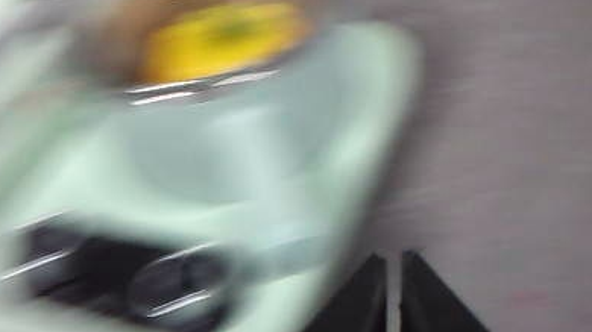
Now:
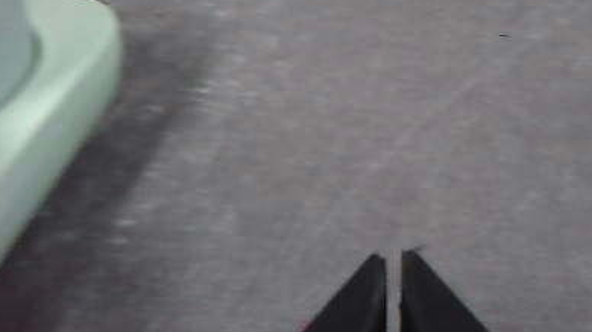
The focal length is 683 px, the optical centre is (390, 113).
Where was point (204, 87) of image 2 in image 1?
[466, 82]
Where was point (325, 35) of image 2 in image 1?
[564, 35]
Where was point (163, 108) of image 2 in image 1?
[437, 100]
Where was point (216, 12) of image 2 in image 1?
[476, 5]
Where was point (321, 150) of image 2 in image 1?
[550, 151]
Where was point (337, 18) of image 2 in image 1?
[576, 16]
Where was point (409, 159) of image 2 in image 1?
out of view
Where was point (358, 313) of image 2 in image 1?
on the gripper
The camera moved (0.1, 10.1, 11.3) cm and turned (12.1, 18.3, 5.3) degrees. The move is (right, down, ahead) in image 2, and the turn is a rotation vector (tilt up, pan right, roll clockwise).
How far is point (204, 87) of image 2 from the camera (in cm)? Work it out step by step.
Same point in image 1: (466, 82)
Lens distortion: small
Without the rotation = (466, 82) rotated by (-12.1, -18.3, -5.3) degrees = (248, 232)
Parallax in y = 232 − 87 = 145 px
Pixels from centre = 232 − 113 = 119 px
Depth = (focal length × move down − pixels from centre × move ahead) ÷ parallax = (683 × 10.1 − 119 × 11.3) ÷ 145 = (6898.3 − 1344.7) ÷ 145 = 5553.6 ÷ 145 = 38.3 cm
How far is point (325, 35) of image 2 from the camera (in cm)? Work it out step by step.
Same point in image 1: (564, 35)
Lens distortion: small
Without the rotation = (564, 35) rotated by (-12.1, -18.3, -5.3) degrees = (340, 176)
Parallax in y = 176 − 35 = 141 px
Pixels from centre = 176 − 113 = 63 px
Depth = (focal length × move down − pixels from centre × move ahead) ÷ parallax = (683 × 10.1 − 63 × 11.3) ÷ 141 = (6898.3 − 711.9) ÷ 141 = 6186.4 ÷ 141 = 43.9 cm
